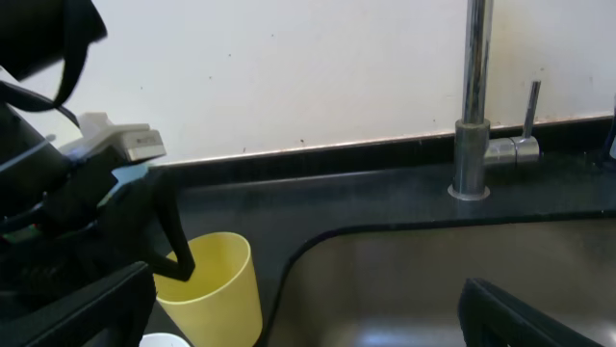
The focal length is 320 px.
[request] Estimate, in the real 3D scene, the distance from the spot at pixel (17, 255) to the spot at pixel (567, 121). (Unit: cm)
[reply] 60.0 centimetres
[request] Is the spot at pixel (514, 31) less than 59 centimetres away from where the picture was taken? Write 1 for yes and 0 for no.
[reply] 1
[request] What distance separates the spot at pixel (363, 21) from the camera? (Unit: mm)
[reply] 427 millimetres
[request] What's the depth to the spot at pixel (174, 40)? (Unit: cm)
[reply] 46.8 centimetres
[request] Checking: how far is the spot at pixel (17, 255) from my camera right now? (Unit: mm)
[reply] 161 millimetres
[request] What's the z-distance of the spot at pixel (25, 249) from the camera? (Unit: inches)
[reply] 6.3 inches
